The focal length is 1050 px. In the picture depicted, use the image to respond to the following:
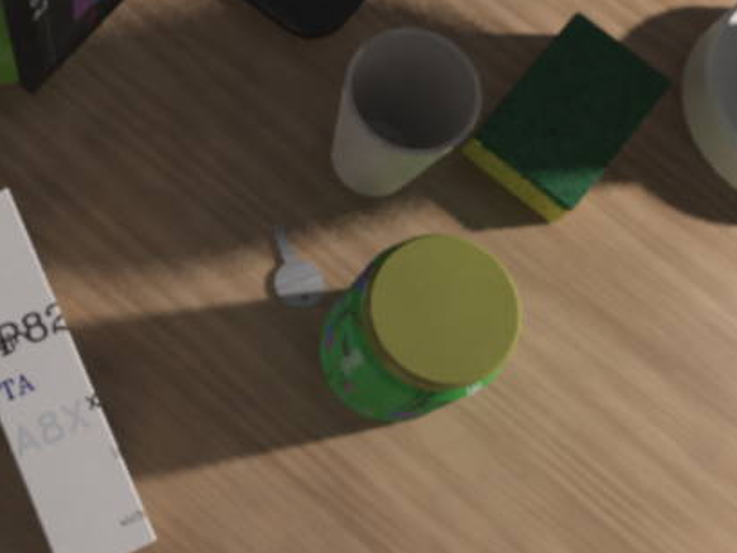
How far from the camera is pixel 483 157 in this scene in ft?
2.061

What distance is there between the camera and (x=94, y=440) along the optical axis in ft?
1.528

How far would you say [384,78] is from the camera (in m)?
0.587

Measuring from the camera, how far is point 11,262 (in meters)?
0.477

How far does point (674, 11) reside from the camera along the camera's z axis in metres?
0.698

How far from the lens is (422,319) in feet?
1.610

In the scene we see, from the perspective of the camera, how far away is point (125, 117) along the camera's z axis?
60.1 cm
